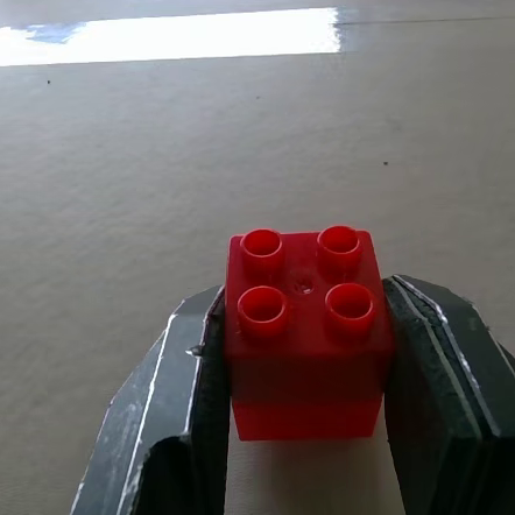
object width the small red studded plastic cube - 0.03 metres
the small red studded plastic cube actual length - 0.04 metres
